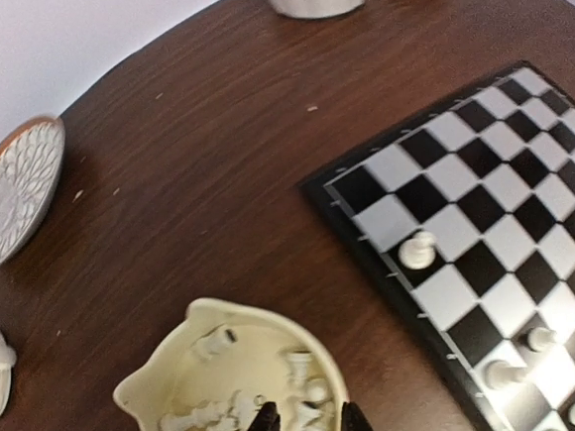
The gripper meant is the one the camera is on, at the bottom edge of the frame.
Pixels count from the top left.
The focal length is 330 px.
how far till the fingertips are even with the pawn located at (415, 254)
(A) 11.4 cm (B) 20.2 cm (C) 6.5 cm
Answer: A
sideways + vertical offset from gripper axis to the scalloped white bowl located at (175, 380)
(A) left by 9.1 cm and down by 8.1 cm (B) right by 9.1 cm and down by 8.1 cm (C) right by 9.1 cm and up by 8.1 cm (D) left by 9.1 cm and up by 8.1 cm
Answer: A
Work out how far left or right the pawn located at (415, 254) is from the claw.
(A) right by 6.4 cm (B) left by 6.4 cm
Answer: A
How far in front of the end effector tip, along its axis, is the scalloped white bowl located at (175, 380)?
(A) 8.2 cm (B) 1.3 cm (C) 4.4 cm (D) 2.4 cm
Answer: A
